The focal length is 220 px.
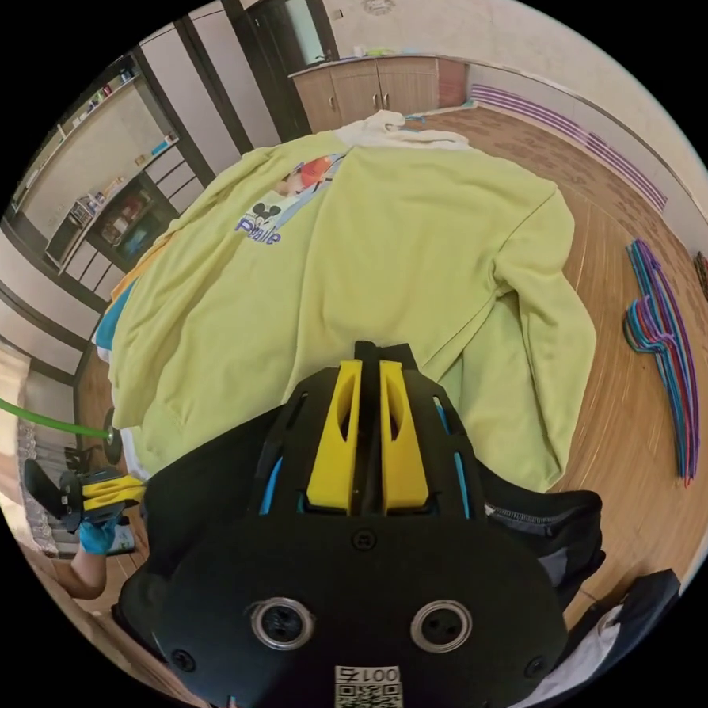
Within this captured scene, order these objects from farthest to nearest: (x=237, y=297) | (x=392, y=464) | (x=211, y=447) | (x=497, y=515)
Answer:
(x=237, y=297)
(x=211, y=447)
(x=497, y=515)
(x=392, y=464)

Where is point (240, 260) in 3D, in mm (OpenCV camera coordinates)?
(-134, -111, 231)

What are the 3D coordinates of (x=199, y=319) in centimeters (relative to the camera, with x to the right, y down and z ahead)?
(-18.0, -4.2, 22.1)

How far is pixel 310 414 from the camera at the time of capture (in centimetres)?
8.3

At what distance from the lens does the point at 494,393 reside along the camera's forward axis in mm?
163

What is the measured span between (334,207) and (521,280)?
0.597 ft

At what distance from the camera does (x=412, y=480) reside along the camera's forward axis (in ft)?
0.198

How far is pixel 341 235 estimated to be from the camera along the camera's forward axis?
182mm

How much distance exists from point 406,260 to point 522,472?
0.221 meters

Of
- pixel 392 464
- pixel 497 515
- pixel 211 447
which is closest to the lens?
pixel 392 464

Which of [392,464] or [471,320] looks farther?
[471,320]

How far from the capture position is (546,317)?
0.455 ft

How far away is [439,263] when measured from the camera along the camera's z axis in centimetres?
17.8

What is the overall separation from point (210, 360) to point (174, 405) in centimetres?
7.8

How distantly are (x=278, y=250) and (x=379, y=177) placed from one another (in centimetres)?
12.8

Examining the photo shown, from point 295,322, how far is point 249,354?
0.051 metres

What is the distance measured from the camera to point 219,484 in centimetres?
16.2

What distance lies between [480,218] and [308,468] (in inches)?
9.29

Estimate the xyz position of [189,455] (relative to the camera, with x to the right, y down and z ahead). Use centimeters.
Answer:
(-16.8, 10.0, 17.4)

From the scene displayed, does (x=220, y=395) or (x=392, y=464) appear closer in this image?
(x=392, y=464)

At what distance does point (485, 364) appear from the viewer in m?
0.170

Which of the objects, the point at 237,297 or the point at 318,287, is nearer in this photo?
the point at 318,287

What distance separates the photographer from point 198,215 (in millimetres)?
348
